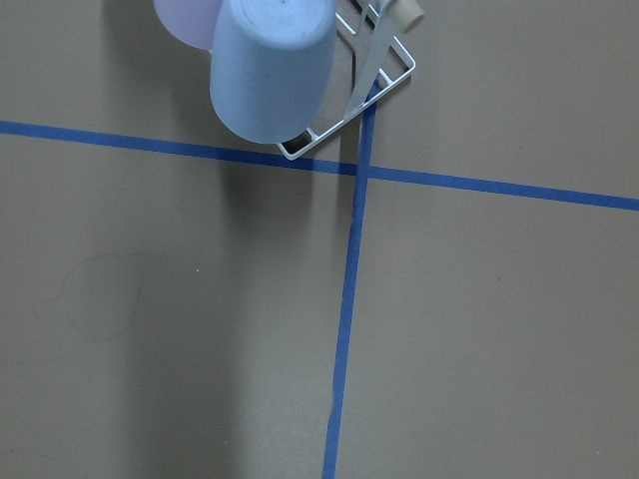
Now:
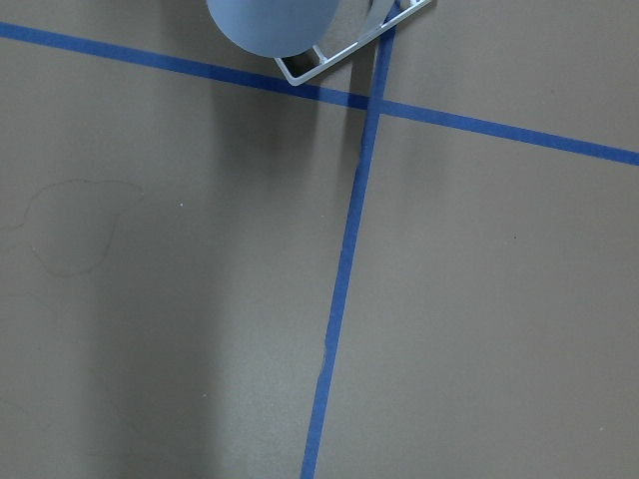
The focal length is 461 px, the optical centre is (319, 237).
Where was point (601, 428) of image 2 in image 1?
[598, 453]
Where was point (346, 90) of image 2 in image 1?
[337, 160]
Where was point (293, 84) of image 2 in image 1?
[289, 158]
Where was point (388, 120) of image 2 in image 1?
[376, 183]
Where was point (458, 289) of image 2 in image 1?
[451, 330]
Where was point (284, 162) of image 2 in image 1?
[286, 226]
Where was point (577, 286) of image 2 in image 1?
[561, 320]
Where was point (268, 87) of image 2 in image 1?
[268, 163]
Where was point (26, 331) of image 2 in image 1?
[65, 392]
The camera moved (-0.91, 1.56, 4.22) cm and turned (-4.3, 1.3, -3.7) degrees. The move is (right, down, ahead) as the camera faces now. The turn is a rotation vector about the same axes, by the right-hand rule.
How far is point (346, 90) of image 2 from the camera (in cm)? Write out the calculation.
In image 1: (337, 160)
Lens distortion: small
With the camera's turn undone = (337, 160) rotated by (4.3, -1.3, 3.7) degrees = (333, 125)
Shift in y = 125 - 90 = 35 px
Pixels from centre = 125 - 237 = -112 px
Depth = (focal length × move down - pixels from centre × move ahead) / shift = (461 × 1.56 - (-112) × 4.22) / 35 = (719.16 - (-472.64)) / 35 = 1191.8 / 35 = 34.1 cm
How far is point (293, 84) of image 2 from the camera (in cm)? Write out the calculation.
In image 1: (289, 158)
Lens distortion: small
With the camera's turn undone = (289, 158) rotated by (4.3, -1.3, 3.7) degrees = (284, 120)
Shift in y = 120 - 84 = 36 px
Pixels from centre = 120 - 237 = -117 px
Depth = (focal length × move down - pixels from centre × move ahead) / shift = (461 × 1.56 - (-117) × 4.22) / 36 = (719.16 - (-493.74)) / 36 = 1212.9 / 36 = 33.7 cm
